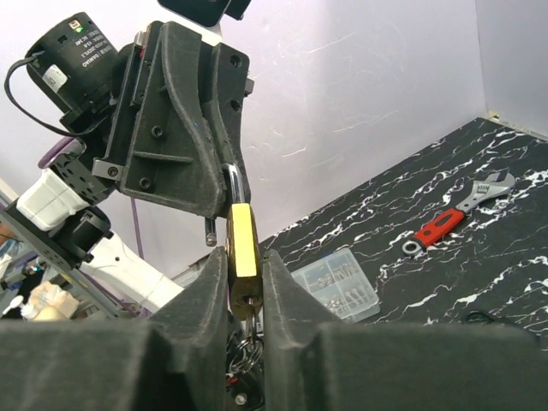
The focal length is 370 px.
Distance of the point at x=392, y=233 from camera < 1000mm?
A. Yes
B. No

A

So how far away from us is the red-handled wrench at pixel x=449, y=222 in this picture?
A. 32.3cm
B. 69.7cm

B

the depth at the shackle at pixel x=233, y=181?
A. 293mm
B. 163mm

B

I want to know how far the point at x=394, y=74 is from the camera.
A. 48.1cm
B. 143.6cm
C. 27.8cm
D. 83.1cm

D

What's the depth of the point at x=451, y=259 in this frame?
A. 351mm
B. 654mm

B

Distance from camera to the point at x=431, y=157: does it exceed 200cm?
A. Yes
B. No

B

